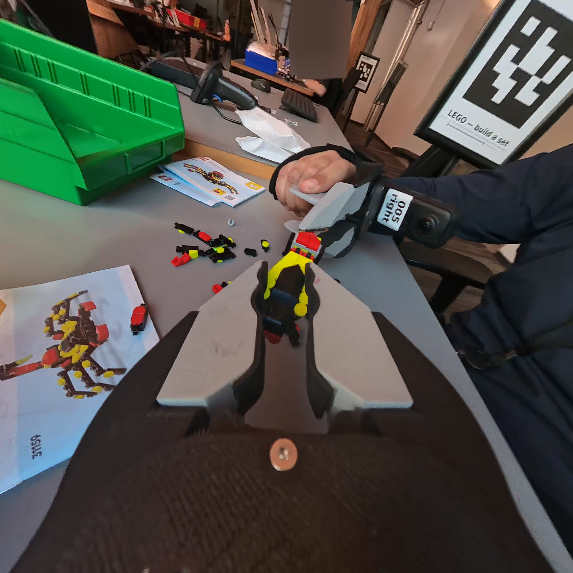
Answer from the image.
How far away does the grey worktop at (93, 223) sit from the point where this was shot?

The grey worktop at (93, 223) sits about 248 millimetres away.

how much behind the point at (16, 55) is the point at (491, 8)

By about 2737 millimetres.

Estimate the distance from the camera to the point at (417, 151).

3863 millimetres.

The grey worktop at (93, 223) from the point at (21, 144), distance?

I'd say 82 millimetres.

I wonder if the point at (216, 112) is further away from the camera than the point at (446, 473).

Yes

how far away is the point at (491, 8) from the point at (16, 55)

Around 5193 millimetres.

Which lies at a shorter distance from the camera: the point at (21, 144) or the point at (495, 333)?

The point at (21, 144) is nearer the lens.

